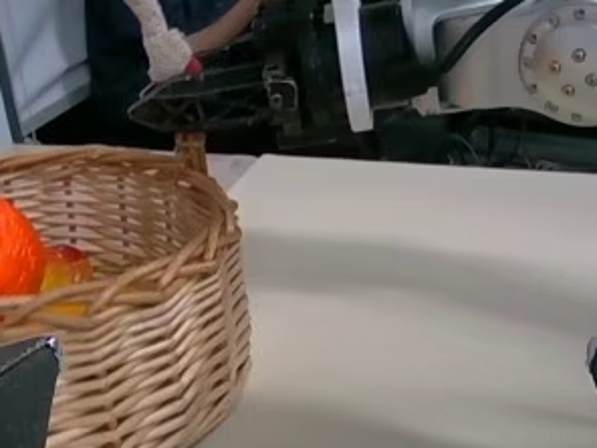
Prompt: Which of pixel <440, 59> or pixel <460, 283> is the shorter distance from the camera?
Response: pixel <440, 59>

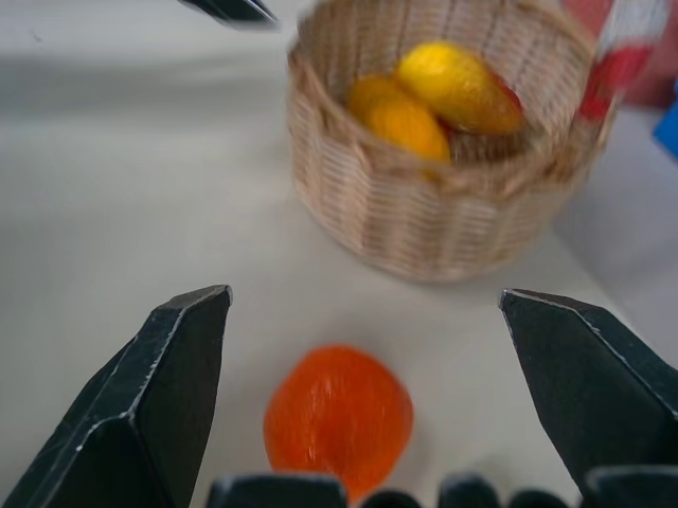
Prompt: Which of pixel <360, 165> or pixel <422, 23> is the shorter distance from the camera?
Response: pixel <360, 165>

